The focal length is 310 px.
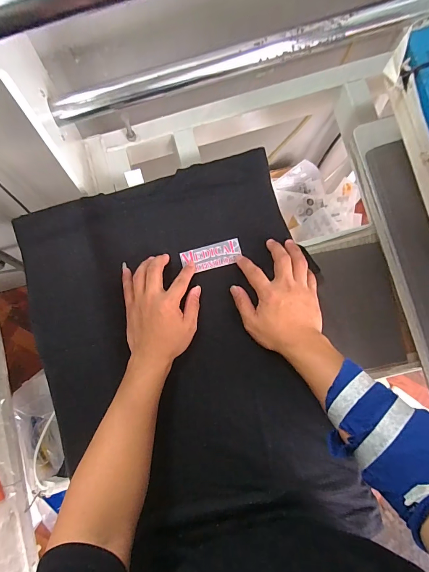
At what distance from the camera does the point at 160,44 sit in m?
0.67

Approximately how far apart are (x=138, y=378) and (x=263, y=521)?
0.26 m

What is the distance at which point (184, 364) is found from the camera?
433 millimetres

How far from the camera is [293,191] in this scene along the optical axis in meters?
1.16

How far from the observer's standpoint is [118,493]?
284 mm

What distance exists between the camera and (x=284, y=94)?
2.245 feet

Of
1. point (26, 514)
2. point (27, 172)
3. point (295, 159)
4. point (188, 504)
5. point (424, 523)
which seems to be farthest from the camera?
point (295, 159)

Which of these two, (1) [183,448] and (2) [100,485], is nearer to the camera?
(2) [100,485]

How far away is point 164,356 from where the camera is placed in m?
0.39

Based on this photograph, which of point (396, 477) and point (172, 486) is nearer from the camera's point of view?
point (396, 477)

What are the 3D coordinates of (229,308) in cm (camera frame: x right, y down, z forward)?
(1.8, 3.8, 45.5)

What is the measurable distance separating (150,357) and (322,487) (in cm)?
30.2

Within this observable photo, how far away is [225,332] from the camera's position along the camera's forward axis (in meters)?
0.45

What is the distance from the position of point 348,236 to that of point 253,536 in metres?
0.51

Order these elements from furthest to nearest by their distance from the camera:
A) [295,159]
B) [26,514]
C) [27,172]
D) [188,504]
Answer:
[295,159] → [27,172] → [26,514] → [188,504]

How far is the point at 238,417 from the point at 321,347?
15.1 centimetres

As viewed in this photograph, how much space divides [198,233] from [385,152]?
0.29 metres

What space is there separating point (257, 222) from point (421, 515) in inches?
15.85

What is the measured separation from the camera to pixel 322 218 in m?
1.11

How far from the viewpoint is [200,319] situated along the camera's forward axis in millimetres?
449

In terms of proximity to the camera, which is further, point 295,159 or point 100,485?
point 295,159

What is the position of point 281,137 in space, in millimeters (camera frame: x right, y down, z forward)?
(181, -407, 1026)

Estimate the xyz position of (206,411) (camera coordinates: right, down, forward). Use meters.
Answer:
(-0.014, 0.186, 0.421)
